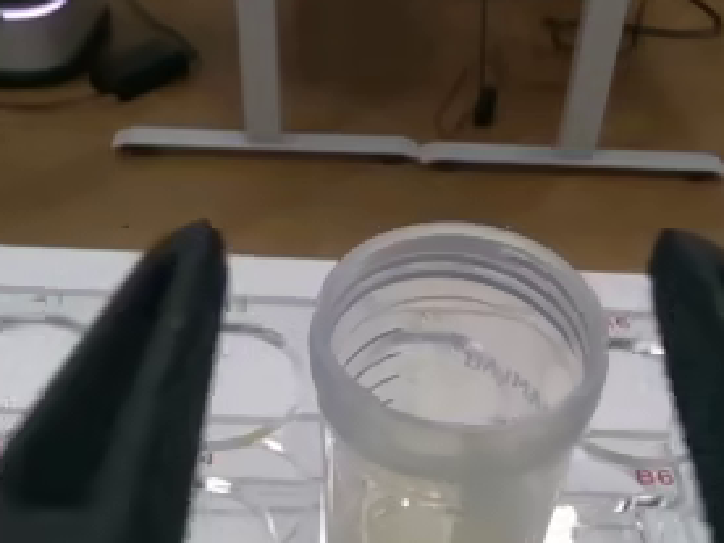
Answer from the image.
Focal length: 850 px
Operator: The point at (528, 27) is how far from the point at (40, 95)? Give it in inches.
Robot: ~46.4 in
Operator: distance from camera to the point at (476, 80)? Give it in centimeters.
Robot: ~192.7 cm
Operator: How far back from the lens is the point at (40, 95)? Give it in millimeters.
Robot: ~1823 mm
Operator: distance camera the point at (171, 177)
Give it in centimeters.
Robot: ~159.7 cm
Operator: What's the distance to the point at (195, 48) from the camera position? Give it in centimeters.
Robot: ~202.2 cm
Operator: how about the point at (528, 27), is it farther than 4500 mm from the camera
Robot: no
